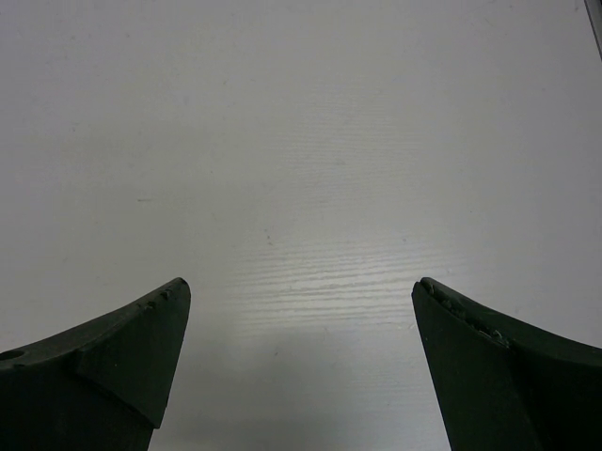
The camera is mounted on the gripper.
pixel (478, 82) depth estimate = 313mm
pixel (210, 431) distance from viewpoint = 237mm
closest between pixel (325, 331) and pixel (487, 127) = pixel (325, 331)
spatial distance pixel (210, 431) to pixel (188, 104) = 237mm
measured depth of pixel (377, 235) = 275mm
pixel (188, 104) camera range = 291mm
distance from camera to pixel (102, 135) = 281mm
